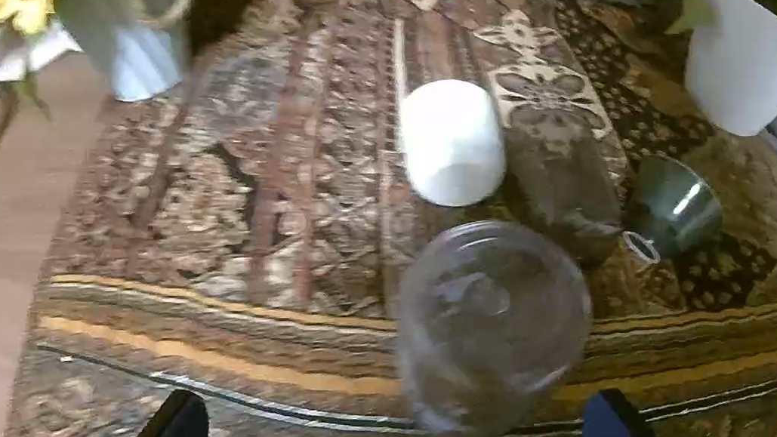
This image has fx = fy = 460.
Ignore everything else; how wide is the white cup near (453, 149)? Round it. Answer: My estimate is 0.06 m.
